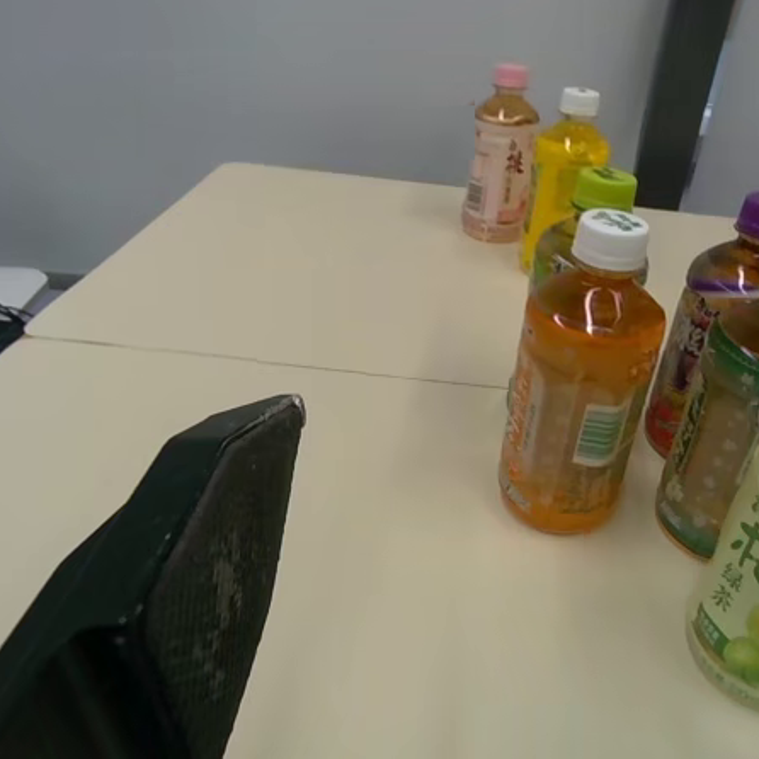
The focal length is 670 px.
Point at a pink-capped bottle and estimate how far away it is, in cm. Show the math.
Pixel: (499, 181)
Edges: (490, 240), (517, 65)
Size in pixels = √((517 - 490)² + (240 - 65)²) = 177 px
Physical size ≈ 15.2 cm
Distance from the camera = focal length · physical size / size in pixels = 670 · 15.2 / 177 = 57.5 cm
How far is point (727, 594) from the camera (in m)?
0.249
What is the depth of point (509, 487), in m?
0.330
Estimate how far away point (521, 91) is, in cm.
57.3
